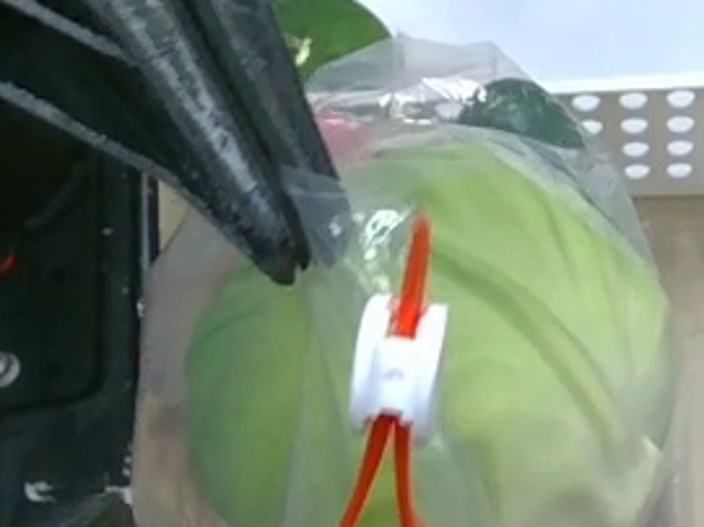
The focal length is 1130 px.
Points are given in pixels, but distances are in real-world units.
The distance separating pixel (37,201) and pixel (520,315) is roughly 11.8 in.
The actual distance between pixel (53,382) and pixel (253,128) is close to 11.6 in.
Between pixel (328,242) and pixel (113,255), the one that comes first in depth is pixel (328,242).
